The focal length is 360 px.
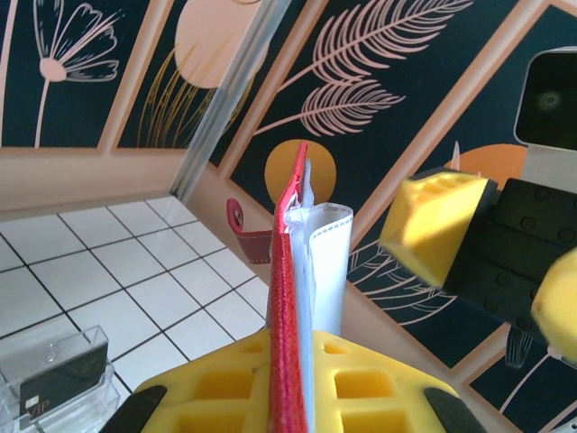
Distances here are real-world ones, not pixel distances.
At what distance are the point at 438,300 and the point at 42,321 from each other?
0.68m

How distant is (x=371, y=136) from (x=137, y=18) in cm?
47.0

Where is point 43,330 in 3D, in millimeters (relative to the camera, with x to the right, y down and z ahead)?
(-321, 148, 466)

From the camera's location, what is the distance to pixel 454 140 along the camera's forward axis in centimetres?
66.2

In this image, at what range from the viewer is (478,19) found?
61.4 centimetres

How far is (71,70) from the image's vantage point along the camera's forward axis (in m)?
0.54

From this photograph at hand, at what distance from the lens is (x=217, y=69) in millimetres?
783

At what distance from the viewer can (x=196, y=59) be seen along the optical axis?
2.351ft

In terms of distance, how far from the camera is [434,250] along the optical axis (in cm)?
16.2

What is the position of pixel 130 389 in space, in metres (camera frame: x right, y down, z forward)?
(-0.207, 0.226, 0.468)

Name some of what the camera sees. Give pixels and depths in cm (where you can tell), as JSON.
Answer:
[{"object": "dark card", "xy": [56, 386], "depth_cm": 35.5}, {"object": "pale stitched sleeve", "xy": [325, 271]}]

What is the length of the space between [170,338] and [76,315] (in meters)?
0.14

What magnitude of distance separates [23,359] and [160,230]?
36.9 centimetres

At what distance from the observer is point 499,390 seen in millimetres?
694

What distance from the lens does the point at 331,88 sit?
0.75 metres

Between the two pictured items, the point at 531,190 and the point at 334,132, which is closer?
the point at 531,190

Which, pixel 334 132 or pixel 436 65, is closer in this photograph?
pixel 436 65

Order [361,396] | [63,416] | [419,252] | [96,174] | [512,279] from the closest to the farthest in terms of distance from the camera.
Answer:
[361,396]
[419,252]
[512,279]
[63,416]
[96,174]
